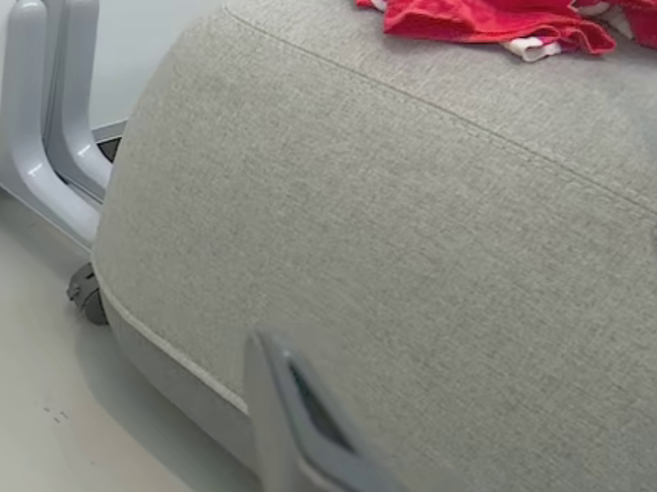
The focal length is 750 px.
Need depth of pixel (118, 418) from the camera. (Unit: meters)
0.610
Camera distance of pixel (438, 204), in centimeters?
41.7
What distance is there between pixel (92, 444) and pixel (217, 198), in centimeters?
24.7
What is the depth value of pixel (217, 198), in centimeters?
46.8
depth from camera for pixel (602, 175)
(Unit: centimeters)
40.8
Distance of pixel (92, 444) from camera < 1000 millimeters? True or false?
True.
